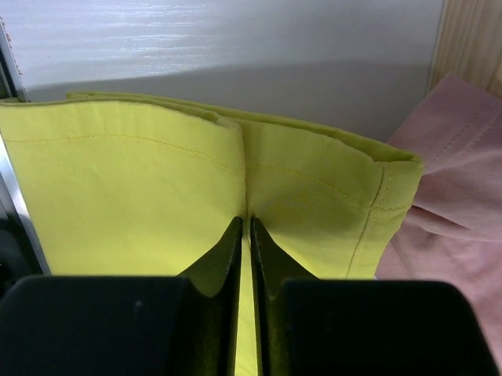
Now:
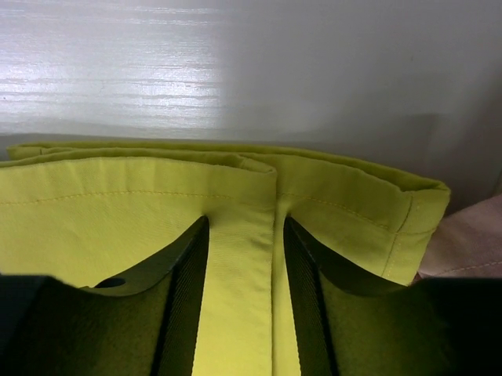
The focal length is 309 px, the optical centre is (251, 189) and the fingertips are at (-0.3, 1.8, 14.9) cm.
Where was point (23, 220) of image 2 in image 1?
[55, 157]
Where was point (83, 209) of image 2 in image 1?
[104, 150]
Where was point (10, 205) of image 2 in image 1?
[46, 142]
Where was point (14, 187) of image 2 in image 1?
[50, 124]
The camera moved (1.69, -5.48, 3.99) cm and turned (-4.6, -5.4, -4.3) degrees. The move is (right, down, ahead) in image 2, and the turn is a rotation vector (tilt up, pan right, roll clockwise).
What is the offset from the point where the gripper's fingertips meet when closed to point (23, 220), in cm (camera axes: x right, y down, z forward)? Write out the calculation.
In image 1: (55, 157)
Lens distortion: small
Without the rotation = (55, 157) rotated by (4.6, 5.4, 4.3) degrees = (95, 121)
Parallax in y = 121 - 220 = -99 px
Pixels from centre = 121 - 189 = -68 px
Depth = (focal length × move down - pixels from centre × move ahead) / parallax = (309 × (-5.48) - (-68) × 3.99) / (-99) = (-1693.32 - (-271.32)) / (-99) = -1422 / (-99) = 14.4 cm
Right of the camera ≈ -10.8 cm
Down from the camera ≈ 1.4 cm
Offset = (right, down, depth) - fingertips = (-10.8, 1.4, 14.4) - (-0.3, 1.8, 14.9) = (-10.5, -0.4, -0.5) cm
Would closing now pinch that exact spot? no
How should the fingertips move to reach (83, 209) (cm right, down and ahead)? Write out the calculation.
In image 1: (104, 150)
Lens distortion: small
Without the rotation = (104, 150) rotated by (4.6, 5.4, 4.3) degrees = (141, 117)
Parallax in y = 117 - 209 = -92 px
Pixels from centre = 117 - 189 = -72 px
Depth = (focal length × move down - pixels from centre × move ahead) / parallax = (309 × (-5.48) - (-72) × 3.99) / (-92) = (-1693.32 - (-287.28)) / (-92) = -1406.04 / (-92) = 15.3 cm
Right of the camera = (x - centre x) × depth / focal length = (83 - 251) × 15.3 / 309 = -8.3 cm
Down from the camera = (y - centre y) × depth / focal length = (209 - 189) × 15.3 / 309 = 1.0 cm
Offset = (right, down, depth) - fingertips = (-8.3, 1.0, 15.3) - (-0.3, 1.8, 14.9) = (-8.0, -0.8, 0.4) cm
Would closing now pinch that exact spot? no
